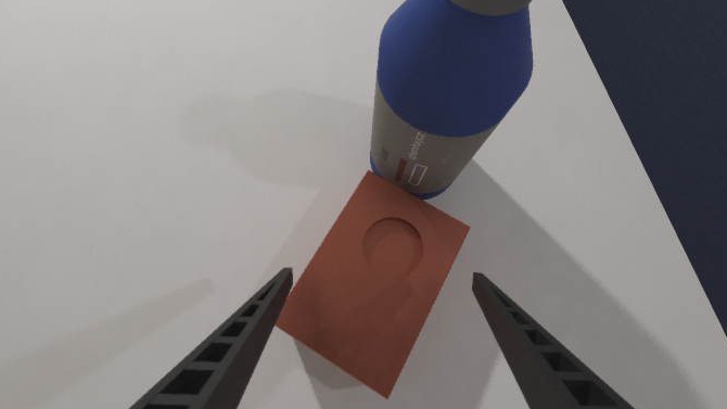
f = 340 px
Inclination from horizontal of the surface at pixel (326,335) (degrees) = 0
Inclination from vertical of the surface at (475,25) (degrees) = 28
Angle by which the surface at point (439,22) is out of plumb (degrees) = 29
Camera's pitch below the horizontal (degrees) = 75
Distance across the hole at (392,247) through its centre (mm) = 30
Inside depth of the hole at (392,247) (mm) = 6
